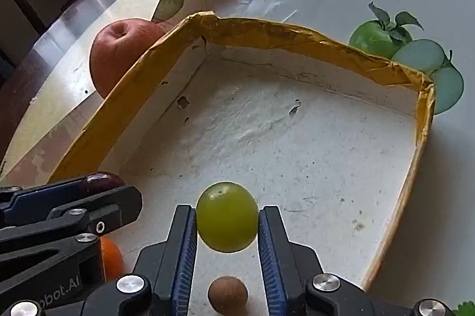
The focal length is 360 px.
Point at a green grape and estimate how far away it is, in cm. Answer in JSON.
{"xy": [226, 208], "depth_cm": 12.0}
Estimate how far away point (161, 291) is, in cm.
7.6
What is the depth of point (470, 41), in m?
0.21
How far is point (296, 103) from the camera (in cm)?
24.3
